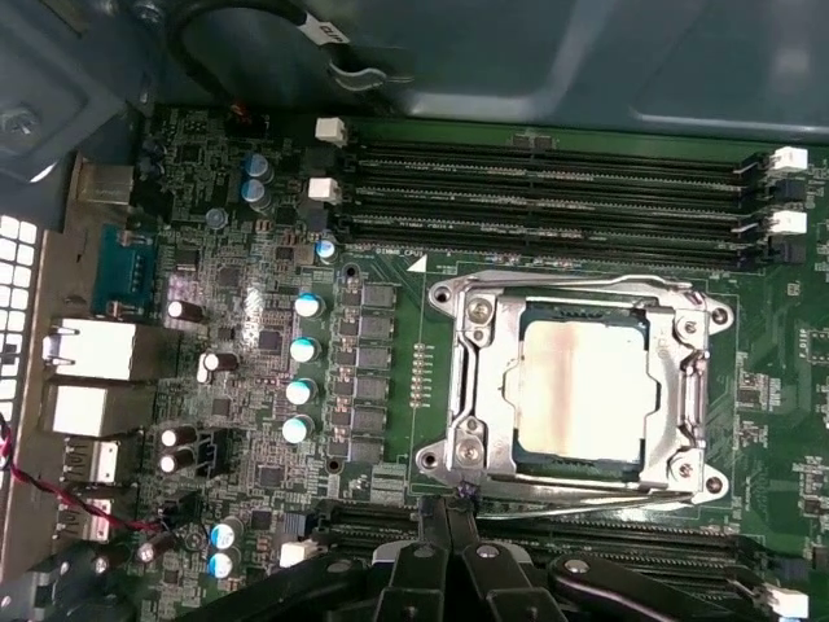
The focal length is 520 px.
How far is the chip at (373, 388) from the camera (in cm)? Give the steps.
True span ≈ 1.1 cm
Edges: (355, 388), (387, 388)
Apparent span = 387 - 355 = 32 px
Depth = focal length * true span / apparent span = 520 * 1.1 / 32 = 17.9 cm
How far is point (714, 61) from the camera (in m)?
0.142
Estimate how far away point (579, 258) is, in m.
0.176
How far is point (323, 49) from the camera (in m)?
0.151
